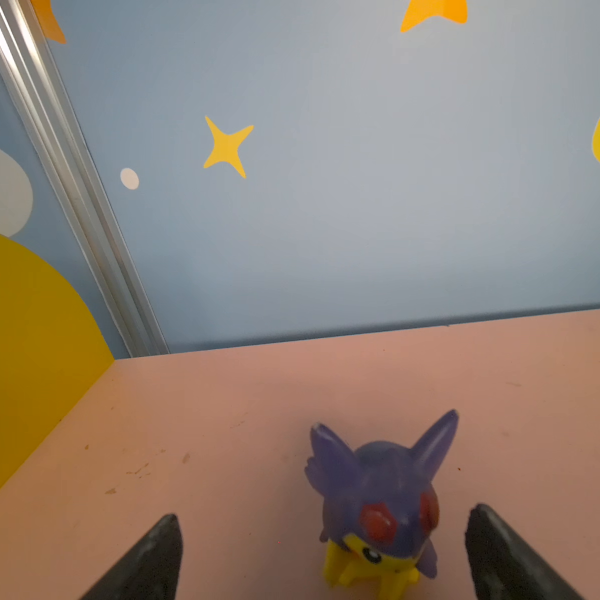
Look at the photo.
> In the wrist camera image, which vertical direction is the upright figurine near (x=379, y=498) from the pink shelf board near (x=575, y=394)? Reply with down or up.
down
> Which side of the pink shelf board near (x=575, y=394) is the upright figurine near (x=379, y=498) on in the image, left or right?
left
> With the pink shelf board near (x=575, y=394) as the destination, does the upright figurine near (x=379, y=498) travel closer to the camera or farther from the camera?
farther
